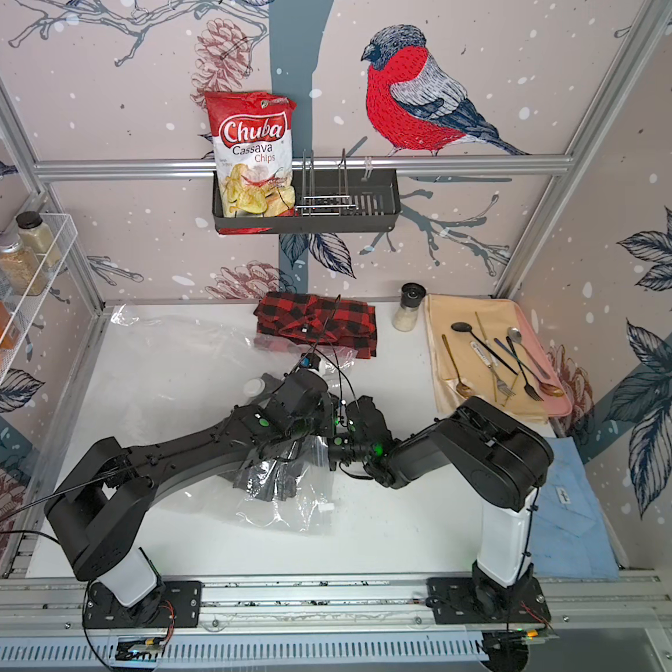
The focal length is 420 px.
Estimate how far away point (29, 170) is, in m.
0.935
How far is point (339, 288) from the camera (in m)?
1.265
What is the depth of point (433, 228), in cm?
114.2
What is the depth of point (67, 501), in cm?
46.8
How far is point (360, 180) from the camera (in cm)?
95.7
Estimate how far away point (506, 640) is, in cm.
71.1
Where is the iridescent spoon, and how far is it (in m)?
(547, 388), 1.019 m
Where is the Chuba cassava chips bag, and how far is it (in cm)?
(255, 152), 82.7 cm
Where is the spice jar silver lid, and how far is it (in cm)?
(22, 268), 76.9 cm
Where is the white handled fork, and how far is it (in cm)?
(481, 353), 109.4 cm
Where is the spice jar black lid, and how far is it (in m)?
(34, 233), 0.814 m
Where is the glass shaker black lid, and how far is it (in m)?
(407, 315), 1.137 m
